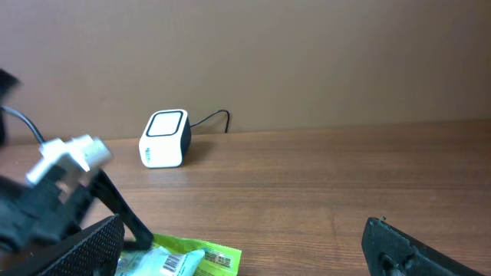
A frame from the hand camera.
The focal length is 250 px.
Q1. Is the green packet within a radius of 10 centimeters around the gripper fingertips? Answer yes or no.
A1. no

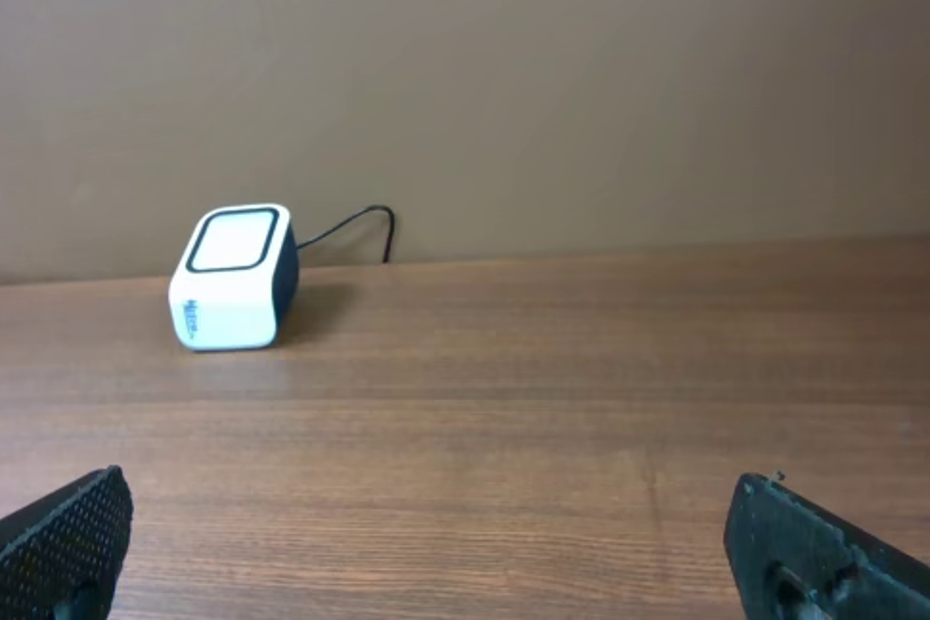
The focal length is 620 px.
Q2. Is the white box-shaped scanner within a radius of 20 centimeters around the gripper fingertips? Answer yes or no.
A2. no

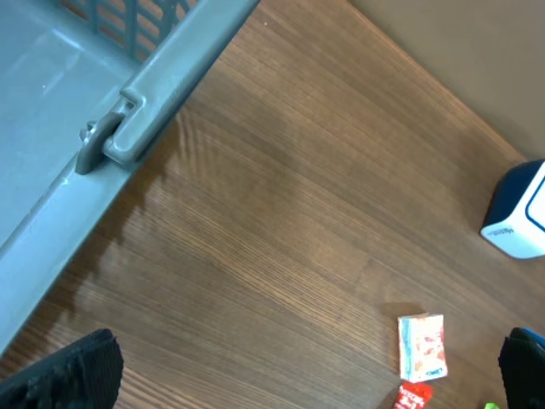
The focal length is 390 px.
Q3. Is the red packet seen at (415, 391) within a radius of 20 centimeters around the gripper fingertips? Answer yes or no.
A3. no

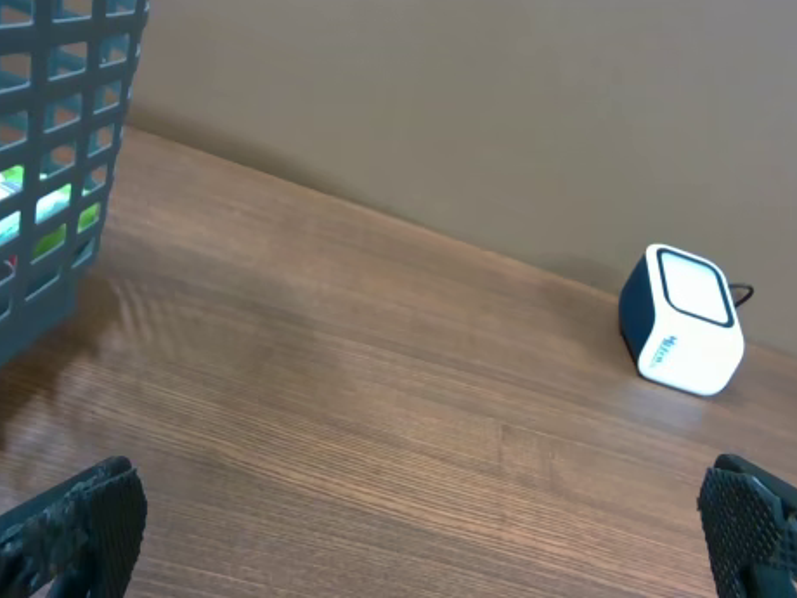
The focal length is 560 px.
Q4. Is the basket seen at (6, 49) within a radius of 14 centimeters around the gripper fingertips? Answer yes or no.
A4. no

